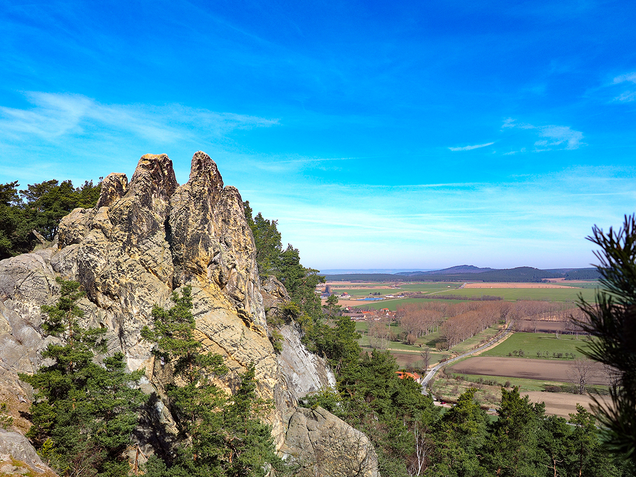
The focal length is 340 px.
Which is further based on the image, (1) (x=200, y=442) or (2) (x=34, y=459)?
(1) (x=200, y=442)

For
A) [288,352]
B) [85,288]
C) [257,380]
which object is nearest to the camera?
[257,380]

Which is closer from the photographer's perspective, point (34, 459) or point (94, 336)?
point (34, 459)

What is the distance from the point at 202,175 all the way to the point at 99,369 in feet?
62.5

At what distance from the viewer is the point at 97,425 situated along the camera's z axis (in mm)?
19362

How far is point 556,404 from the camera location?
220 feet

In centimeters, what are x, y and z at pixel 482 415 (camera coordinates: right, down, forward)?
(1844, 1991, 3810)

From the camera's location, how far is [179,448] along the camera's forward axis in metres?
21.2

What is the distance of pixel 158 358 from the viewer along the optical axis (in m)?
24.8

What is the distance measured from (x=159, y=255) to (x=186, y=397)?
49.0ft

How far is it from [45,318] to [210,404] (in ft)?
56.2

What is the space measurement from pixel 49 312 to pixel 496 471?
126 feet

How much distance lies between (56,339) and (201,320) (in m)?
11.3

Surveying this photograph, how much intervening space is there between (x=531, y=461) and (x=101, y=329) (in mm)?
39627

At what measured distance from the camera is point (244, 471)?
21302mm

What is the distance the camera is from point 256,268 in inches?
1518

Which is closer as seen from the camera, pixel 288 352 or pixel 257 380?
pixel 257 380

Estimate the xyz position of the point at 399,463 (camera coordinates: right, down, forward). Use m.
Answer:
(7.31, 20.24, 30.52)

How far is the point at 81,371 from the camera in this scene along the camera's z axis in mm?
19576

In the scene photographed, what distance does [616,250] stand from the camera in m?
4.71

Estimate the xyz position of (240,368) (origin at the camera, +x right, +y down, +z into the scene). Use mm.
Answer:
(-6466, 10814, 28353)

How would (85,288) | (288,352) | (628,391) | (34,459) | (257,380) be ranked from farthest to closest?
(288,352) > (85,288) > (257,380) > (34,459) > (628,391)

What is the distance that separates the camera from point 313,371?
137 ft
